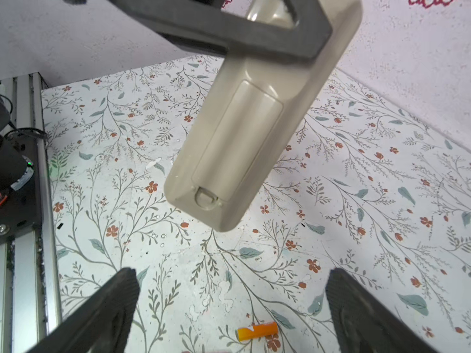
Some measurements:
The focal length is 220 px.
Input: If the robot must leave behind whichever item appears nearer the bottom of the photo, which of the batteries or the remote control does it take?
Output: The remote control.
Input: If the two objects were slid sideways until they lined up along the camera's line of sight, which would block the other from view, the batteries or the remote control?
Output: The remote control.
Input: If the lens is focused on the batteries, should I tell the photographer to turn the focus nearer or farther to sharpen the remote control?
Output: Nearer.
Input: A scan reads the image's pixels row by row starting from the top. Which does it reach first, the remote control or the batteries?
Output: The remote control.
